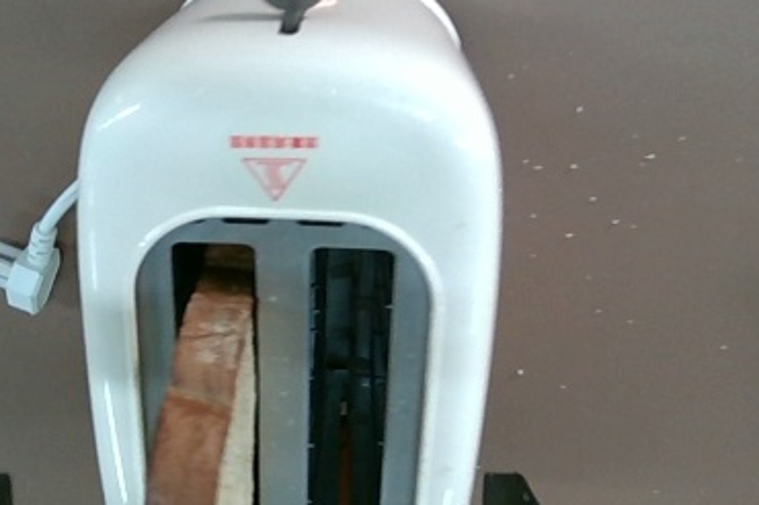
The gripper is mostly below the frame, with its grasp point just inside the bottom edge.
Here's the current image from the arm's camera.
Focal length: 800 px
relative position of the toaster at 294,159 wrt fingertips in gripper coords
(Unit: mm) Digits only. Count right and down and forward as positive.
[9, -65, 61]
